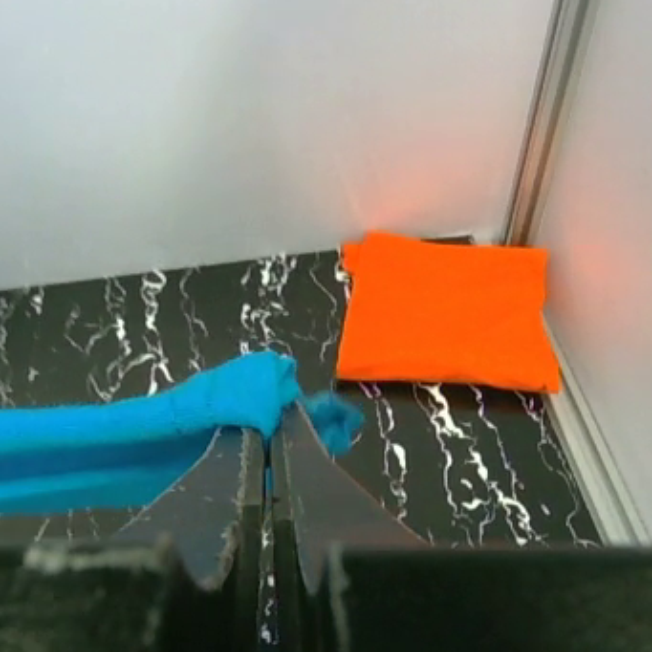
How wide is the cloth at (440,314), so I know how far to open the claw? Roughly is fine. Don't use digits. Twenty centimetres.
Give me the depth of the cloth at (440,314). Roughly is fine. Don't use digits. Seventy-seven centimetres.
